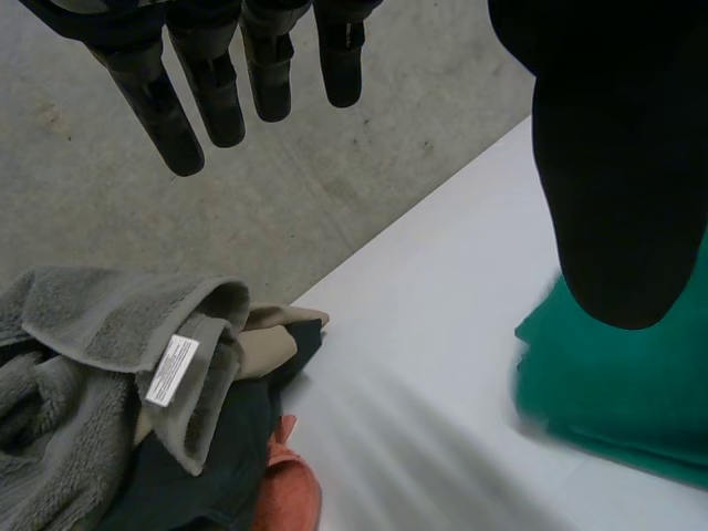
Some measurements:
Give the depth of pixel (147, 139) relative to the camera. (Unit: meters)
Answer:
0.611 m.
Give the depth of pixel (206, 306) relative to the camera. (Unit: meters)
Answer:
0.387 m.
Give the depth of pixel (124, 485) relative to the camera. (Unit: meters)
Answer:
0.295 m.
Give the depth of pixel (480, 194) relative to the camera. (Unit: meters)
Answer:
0.625 m.
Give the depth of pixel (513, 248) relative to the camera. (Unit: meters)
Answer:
0.440 m.
